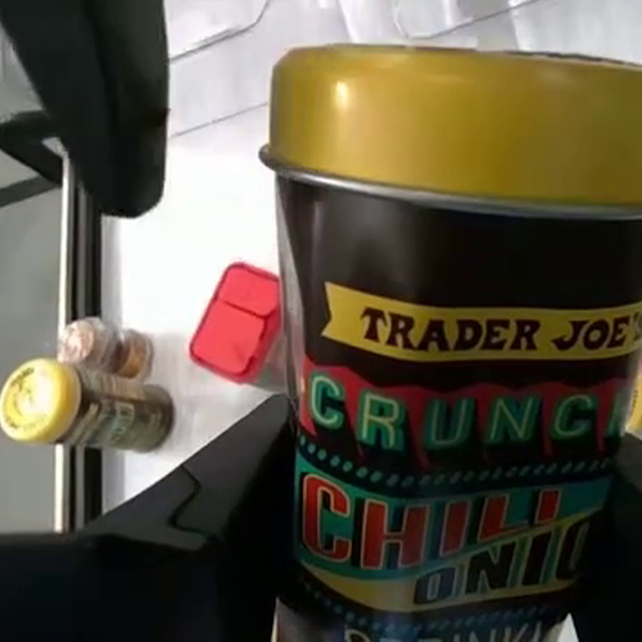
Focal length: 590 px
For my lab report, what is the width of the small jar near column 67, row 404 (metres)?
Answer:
Around 0.046 m.
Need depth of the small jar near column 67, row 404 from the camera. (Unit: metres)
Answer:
Around 0.332 m.
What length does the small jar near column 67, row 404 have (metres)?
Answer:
Around 0.110 m.
